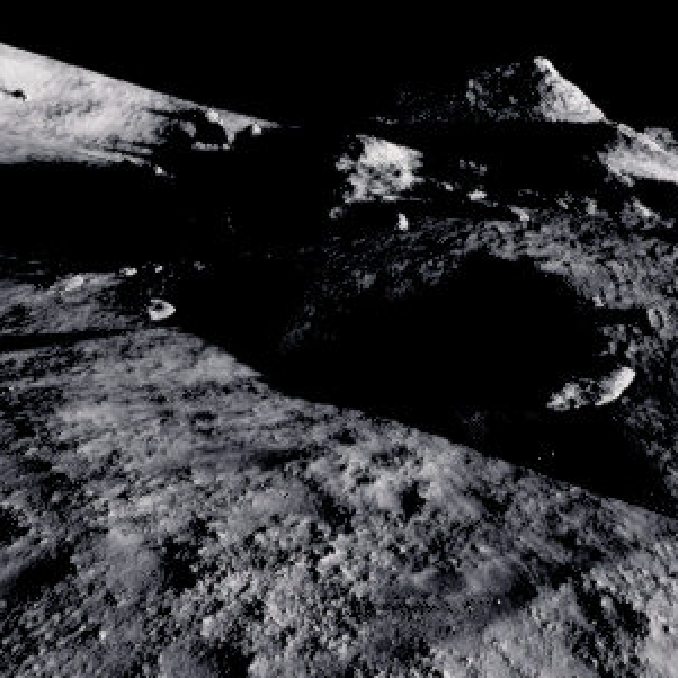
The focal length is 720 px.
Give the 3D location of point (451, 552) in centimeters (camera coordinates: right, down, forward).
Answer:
(119, 227, 737)

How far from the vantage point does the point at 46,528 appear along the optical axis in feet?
23.3

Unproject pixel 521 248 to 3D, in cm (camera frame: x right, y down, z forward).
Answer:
(627, -304, 2459)

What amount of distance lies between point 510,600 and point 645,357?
1097 cm

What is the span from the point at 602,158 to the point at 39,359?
29.4 m

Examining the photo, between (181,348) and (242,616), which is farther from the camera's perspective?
(181,348)

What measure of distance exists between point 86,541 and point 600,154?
114ft

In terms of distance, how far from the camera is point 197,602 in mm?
6010

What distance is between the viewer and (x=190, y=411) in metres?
11.8

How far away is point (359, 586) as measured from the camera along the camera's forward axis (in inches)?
258

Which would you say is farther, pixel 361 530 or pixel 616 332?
pixel 616 332

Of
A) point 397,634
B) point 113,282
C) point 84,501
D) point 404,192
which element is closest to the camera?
point 397,634

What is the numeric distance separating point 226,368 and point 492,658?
11.1 metres

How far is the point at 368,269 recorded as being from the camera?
875 inches

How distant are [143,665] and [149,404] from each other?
6929 mm

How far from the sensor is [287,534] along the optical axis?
293 inches

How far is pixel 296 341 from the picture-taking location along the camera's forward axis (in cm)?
1762

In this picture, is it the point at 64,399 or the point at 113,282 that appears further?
the point at 113,282

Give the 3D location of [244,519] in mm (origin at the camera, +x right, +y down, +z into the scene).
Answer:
(-956, 1899, 7673)

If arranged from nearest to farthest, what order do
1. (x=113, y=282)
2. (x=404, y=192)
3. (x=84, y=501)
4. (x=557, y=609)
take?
(x=557, y=609), (x=84, y=501), (x=113, y=282), (x=404, y=192)

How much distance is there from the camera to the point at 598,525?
8141 millimetres

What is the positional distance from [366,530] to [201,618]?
2431mm

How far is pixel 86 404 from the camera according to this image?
1143 centimetres
